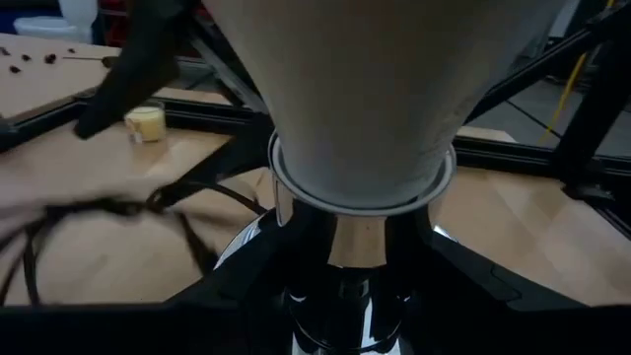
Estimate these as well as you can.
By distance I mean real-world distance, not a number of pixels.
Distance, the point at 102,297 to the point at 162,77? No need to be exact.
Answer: 16 centimeters
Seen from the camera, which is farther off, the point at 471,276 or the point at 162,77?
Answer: the point at 162,77
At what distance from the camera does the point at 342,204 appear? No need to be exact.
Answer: 7 centimeters
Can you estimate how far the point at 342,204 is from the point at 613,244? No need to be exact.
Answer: 41 centimeters
